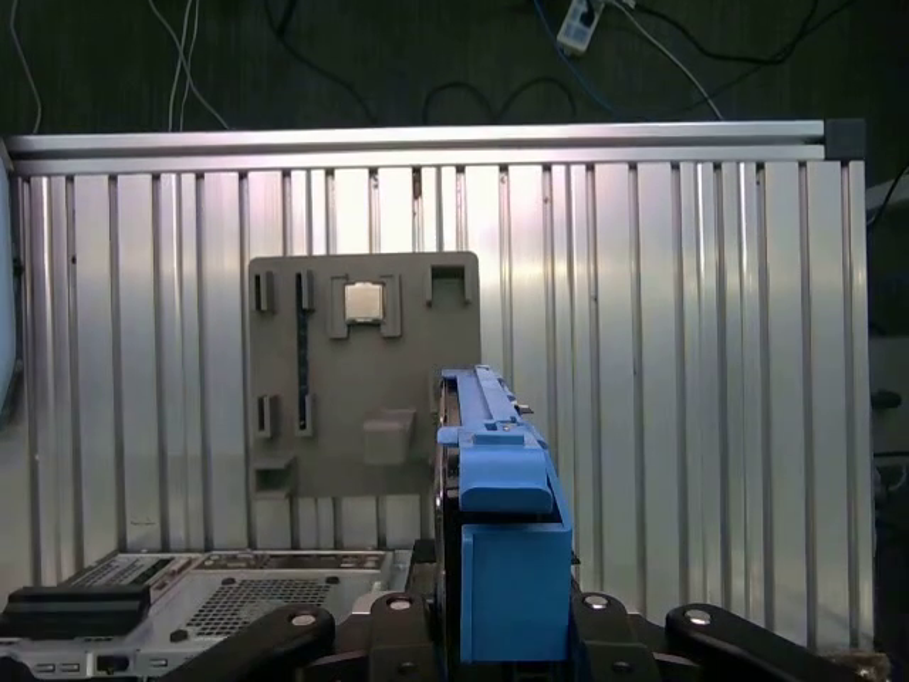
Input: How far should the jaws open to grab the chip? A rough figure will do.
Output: 32 millimeters
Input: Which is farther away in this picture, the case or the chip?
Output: The chip
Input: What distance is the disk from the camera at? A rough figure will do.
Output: 107 millimeters
